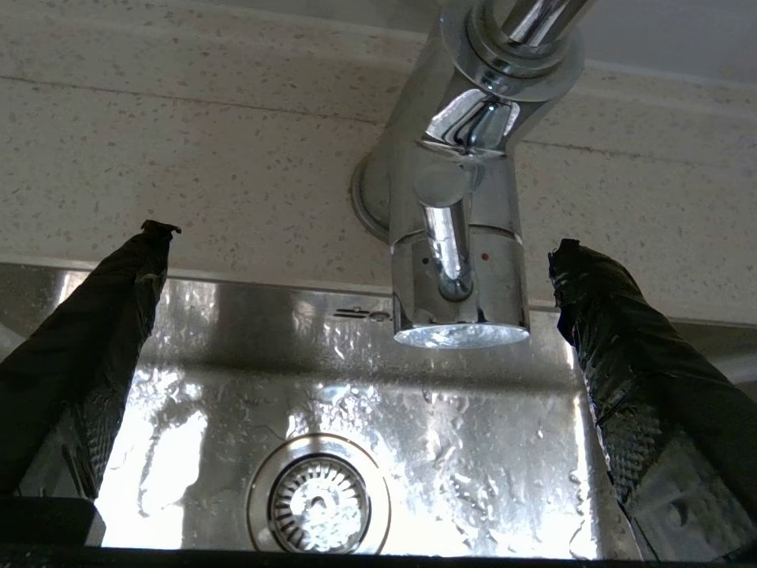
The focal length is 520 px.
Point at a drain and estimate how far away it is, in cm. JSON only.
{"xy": [317, 511], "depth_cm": 40.3}
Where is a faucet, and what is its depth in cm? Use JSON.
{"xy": [503, 56], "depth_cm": 15.9}
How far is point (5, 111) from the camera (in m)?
0.247
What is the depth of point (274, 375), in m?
0.423
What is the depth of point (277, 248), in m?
0.248
